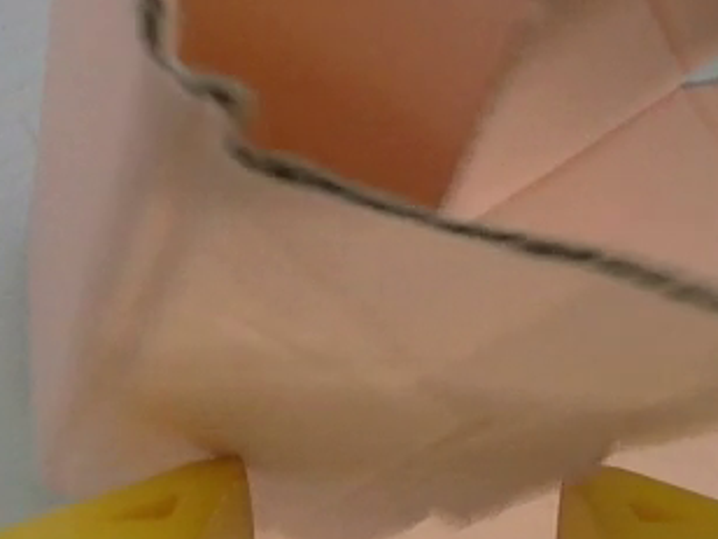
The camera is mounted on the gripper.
Can you see whether the spot at column 705, row 516 or the spot at column 709, row 194 is farther from the camera?
Options: the spot at column 709, row 194 | the spot at column 705, row 516
the spot at column 709, row 194
distance from camera to the spot at column 602, row 136?
Options: 0.351 meters | 0.199 meters
0.199 meters
Estimate the distance from the camera to the spot at column 663, row 507.
Options: 0.025 meters | 0.014 meters | 0.045 meters | 0.081 meters
0.081 meters
Is the spot at column 707, row 59 less than 0.17 meters from the camera?
Options: No | Yes
No
How far does the spot at column 644, row 152 lie from the point of view of this shot?
Options: 0.203 meters | 0.364 meters | 1.173 meters | 0.654 meters
0.203 meters
